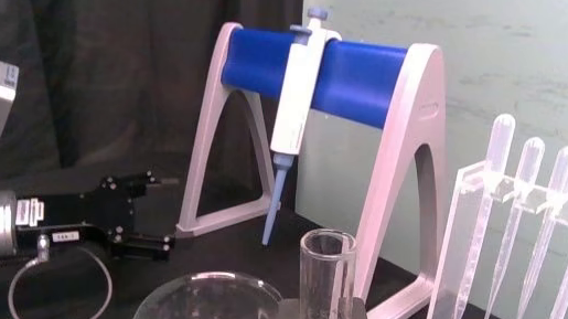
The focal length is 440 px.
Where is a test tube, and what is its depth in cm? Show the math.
Pixel: (327, 248)
Endpoints: (300, 314), (351, 315)
Size in pixels = √((351 − 300)² + (315 − 314)²) = 51 px
Physical size ≈ 1.6 cm
Depth = focal length × physical size ÷ size in pixels = 440 × 1.6 ÷ 51 = 13.8 cm
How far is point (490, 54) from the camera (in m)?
0.692
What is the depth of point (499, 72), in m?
0.690
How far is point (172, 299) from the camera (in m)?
0.292
